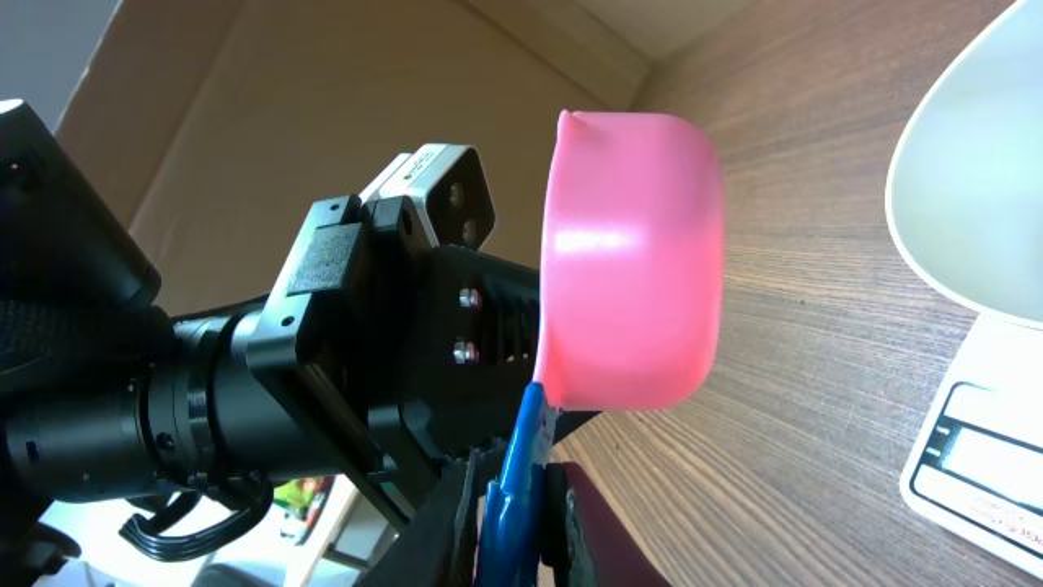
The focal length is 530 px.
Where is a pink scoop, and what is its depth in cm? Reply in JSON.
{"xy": [631, 261], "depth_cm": 10.5}
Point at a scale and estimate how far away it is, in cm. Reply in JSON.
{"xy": [965, 178], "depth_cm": 22.1}
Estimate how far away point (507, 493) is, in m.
0.081
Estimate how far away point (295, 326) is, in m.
0.121
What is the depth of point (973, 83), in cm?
21.9
